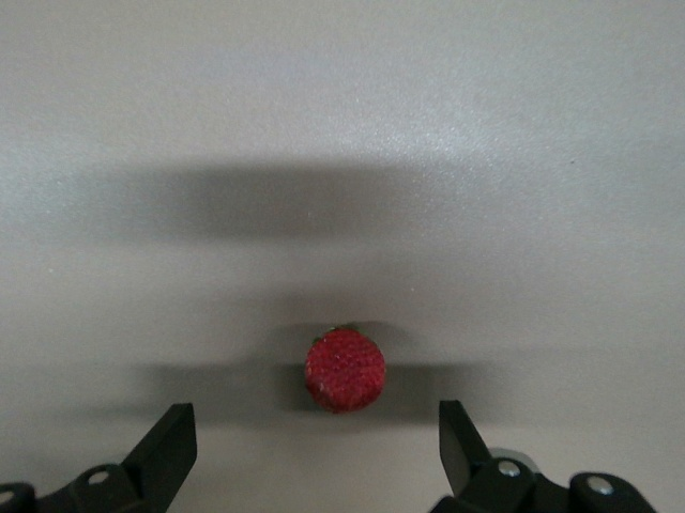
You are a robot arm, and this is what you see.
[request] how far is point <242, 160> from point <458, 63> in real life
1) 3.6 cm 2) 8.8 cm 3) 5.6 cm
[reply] 2) 8.8 cm
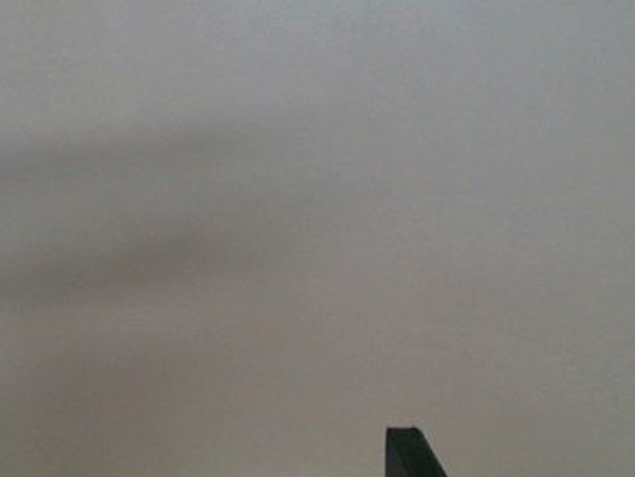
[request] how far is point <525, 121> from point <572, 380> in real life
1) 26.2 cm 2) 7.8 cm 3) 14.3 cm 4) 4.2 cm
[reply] 1) 26.2 cm
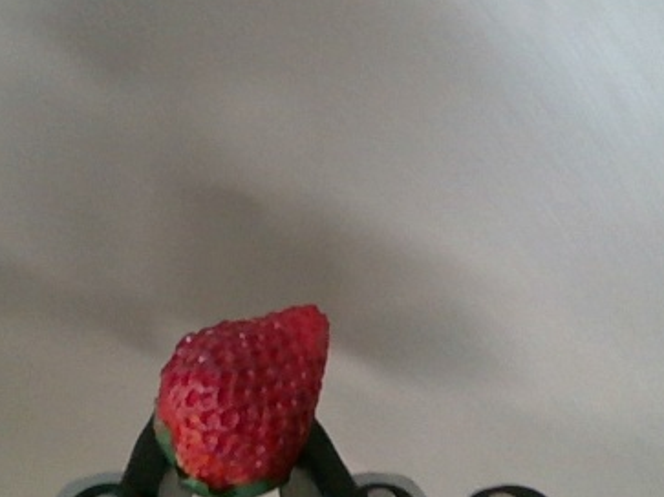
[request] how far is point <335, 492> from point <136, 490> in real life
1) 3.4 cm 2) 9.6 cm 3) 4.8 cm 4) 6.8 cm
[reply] 1) 3.4 cm
